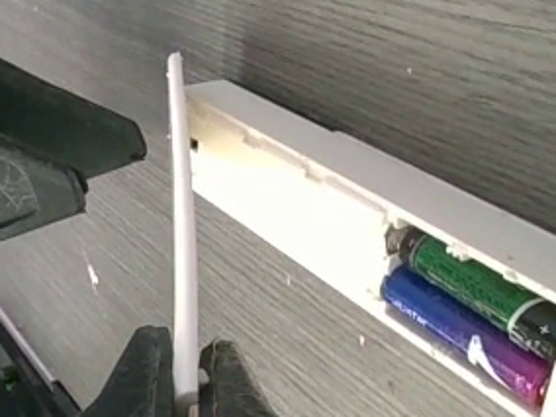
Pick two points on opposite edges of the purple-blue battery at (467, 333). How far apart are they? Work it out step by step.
True size ≈ 4.2 cm
Edge pixels: (386, 276), (546, 389)
Size in the image = sqrt((546 - 386)^2 + (389 - 276)^2) = 196 px
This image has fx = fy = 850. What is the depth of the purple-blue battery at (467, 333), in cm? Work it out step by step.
Depth = focal length * true size / size in the image = 850 * 4.2 / 196 = 18.2 cm
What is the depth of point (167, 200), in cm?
32.2
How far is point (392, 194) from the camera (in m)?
0.18
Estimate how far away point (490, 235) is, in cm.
16.9
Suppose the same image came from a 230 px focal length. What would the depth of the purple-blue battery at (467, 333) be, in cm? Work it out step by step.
Depth = focal length * true size / size in the image = 230 * 4.2 / 196 = 4.9 cm
